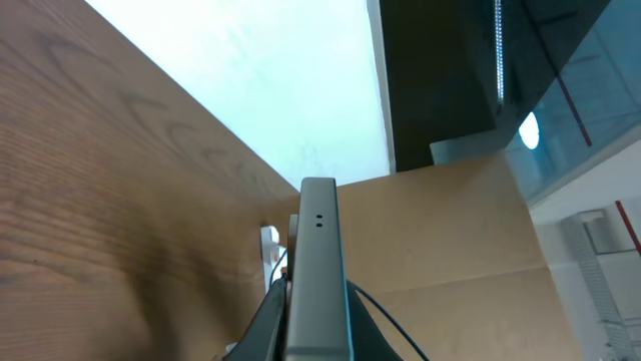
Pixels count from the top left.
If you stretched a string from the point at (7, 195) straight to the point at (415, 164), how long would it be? About 113cm.
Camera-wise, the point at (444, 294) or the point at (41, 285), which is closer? The point at (41, 285).
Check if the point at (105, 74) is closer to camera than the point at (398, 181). Yes.
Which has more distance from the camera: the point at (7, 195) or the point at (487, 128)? The point at (487, 128).
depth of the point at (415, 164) About 122cm.
